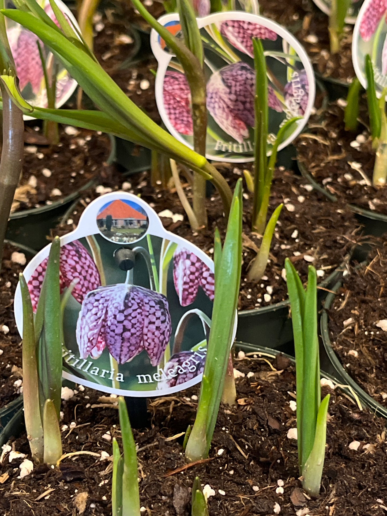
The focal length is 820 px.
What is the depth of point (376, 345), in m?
0.367
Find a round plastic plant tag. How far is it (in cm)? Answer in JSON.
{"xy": [129, 300], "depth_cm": 28.4}
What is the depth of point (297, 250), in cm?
40.4
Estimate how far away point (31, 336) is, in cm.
27.2
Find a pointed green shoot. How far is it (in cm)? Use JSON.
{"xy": [218, 333], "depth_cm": 26.6}
